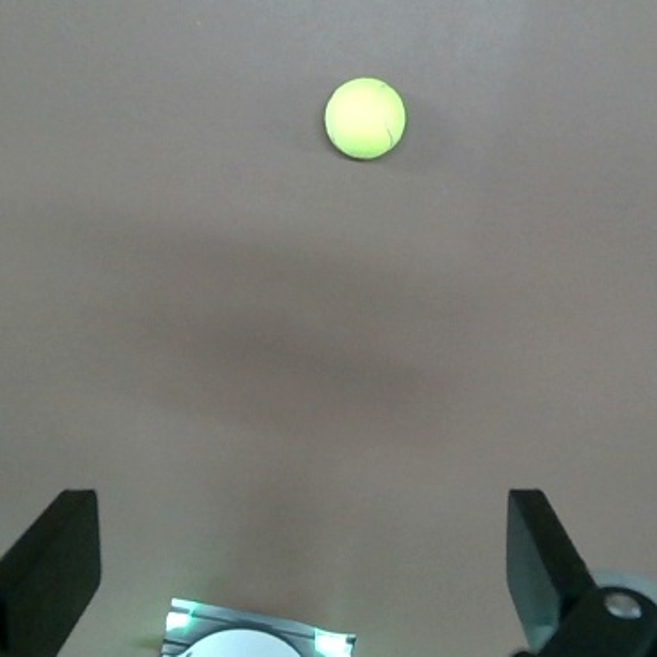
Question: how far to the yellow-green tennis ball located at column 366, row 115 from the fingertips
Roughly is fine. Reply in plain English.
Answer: The yellow-green tennis ball located at column 366, row 115 sits 17 in from the gripper's fingertips.

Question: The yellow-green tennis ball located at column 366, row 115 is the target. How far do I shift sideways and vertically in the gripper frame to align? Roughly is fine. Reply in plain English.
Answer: The sideways and vertical offset from the gripper's axis to the yellow-green tennis ball located at column 366, row 115 is 1 in to the right and 5 in up.

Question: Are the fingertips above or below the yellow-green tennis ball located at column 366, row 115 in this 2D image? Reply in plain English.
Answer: The fingertips appear below the yellow-green tennis ball located at column 366, row 115 in the 2D image.

